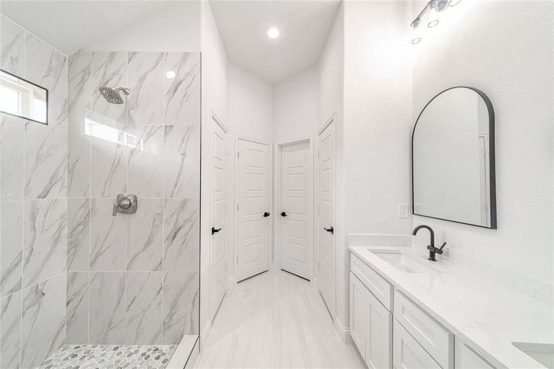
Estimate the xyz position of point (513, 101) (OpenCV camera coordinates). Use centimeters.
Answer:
(123, -43, 108)

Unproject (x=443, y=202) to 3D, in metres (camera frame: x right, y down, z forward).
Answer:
(1.20, 0.13, 1.50)

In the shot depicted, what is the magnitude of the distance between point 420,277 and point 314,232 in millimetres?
1660

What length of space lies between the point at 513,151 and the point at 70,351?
3.25 metres

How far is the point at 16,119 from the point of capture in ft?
4.55

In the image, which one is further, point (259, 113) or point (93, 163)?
point (259, 113)

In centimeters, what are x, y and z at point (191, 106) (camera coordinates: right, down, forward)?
(-71, -65, 172)

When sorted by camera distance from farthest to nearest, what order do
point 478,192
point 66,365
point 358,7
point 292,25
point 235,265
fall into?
point 235,265 > point 292,25 > point 358,7 > point 66,365 > point 478,192

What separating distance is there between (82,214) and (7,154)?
1.94ft

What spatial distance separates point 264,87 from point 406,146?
2288 millimetres

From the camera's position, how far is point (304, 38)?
93.8 inches

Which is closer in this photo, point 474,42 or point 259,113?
point 474,42

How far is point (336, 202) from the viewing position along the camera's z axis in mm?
2035

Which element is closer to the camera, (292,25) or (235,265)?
(292,25)

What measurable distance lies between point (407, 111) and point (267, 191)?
6.90ft

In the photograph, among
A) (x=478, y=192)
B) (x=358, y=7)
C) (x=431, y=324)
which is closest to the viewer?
(x=431, y=324)

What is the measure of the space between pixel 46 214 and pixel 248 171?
203 cm

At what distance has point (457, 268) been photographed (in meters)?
1.35

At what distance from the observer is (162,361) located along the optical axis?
1.54 metres

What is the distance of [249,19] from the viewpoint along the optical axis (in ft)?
6.88

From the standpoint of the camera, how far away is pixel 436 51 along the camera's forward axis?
1.59 meters

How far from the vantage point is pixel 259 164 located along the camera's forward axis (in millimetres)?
3178

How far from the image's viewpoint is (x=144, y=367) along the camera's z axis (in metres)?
1.49
